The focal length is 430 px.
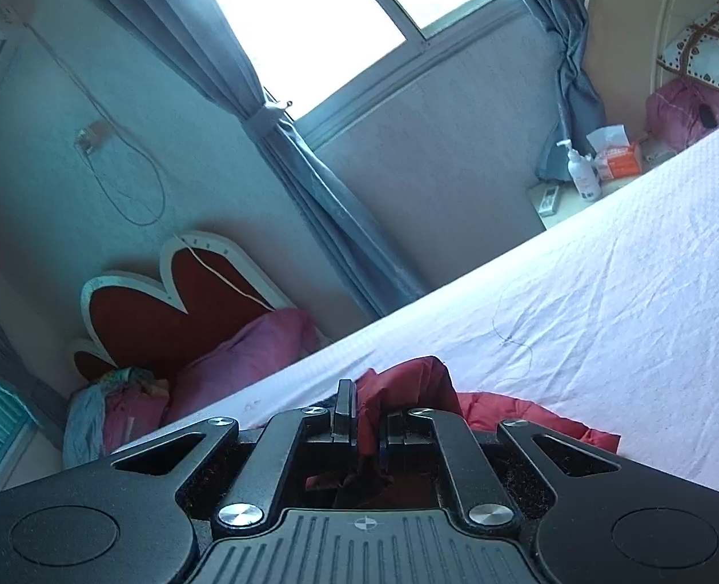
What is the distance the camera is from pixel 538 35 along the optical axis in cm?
94.7

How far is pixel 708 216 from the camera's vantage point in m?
0.277

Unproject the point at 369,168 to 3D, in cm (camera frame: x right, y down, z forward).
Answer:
(3.0, -37.1, 124.7)

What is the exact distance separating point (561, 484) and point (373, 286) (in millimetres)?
1231

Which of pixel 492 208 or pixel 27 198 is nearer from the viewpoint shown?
pixel 492 208

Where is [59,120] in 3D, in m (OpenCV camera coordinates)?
(-1.134, -0.641, 1.217)

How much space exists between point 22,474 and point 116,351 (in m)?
0.820

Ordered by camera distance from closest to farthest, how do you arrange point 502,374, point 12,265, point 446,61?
point 502,374
point 446,61
point 12,265

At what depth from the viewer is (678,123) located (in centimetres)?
82.3

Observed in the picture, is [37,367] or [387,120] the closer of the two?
[387,120]

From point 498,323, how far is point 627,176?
0.829 metres

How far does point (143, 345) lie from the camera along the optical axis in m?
1.681

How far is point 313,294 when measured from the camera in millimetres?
1493

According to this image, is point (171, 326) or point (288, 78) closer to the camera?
point (288, 78)

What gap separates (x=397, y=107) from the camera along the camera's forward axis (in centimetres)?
114.4

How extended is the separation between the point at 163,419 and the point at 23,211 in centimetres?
115.0

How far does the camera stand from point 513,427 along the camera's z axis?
8.8 cm

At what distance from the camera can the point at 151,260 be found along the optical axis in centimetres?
149.3

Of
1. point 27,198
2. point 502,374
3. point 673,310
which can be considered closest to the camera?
point 673,310

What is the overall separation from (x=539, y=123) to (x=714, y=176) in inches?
35.11

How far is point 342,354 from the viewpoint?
534mm

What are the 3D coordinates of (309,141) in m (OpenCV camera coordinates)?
(-0.152, -0.456, 1.236)

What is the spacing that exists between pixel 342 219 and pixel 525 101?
631 millimetres
